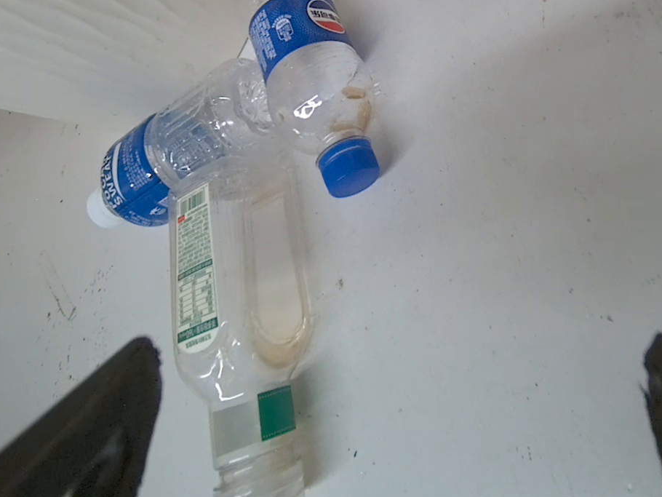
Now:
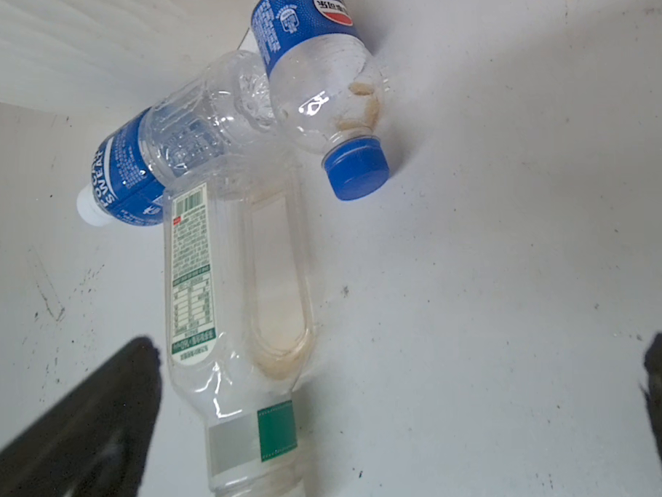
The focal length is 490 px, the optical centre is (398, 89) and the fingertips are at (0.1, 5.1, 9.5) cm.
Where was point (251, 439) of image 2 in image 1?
[252, 423]
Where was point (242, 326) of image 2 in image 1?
[243, 317]
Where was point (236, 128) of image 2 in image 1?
[236, 131]
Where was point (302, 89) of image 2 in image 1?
[297, 94]
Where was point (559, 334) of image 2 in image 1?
[538, 318]
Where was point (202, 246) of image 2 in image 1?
[205, 242]
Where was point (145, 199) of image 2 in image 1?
[152, 201]
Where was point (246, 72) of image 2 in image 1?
[244, 79]
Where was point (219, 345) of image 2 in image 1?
[221, 333]
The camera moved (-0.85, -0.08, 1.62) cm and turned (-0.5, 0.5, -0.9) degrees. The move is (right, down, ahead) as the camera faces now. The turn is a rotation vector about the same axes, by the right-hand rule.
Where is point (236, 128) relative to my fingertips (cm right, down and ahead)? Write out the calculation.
Same point in image 1: (236, 131)
Lens distortion: small
Without the rotation = (236, 131) rotated by (0.5, -0.5, 0.9) degrees = (231, 124)
Disparity in x = 231 − 236 = -5 px, too small to triangulate
Depth by eye ≈ 27.1 cm
Right of the camera ≈ -9.0 cm
Down from the camera ≈ 2.0 cm
Offset = (right, down, depth) − fingertips = (-9.0, 2.0, 27.1) − (0.1, 5.1, 9.5) = (-9.1, -3.1, 17.6) cm
Between the fingers? no
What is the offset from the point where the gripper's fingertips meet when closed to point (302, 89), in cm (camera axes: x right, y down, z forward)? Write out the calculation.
Same point in image 1: (297, 94)
Lens distortion: small
Without the rotation = (297, 94) rotated by (0.5, -0.5, 0.9) degrees = (293, 88)
Disparity in x = 293 − 302 = -9 px, too small to triangulate
Depth by eye ≈ 25.3 cm
Right of the camera = (x − centre x) × depth ÷ focal length = (302 − 398) × 25.3 ÷ 490 = -5.0 cm
Down from the camera = (y − centre y) × depth ÷ focal length = (89 − 89) × 25.3 ÷ 490 = 0.0 cm
Offset = (right, down, depth) − fingertips = (-5.0, 0.0, 25.3) − (0.1, 5.1, 9.5) = (-5.1, -5.1, 15.8) cm
Between the fingers? no
